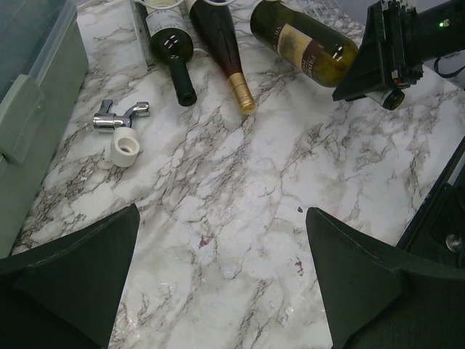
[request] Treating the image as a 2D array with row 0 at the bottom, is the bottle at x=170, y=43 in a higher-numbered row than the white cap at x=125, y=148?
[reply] yes
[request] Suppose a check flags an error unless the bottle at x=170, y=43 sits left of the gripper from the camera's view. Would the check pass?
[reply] yes
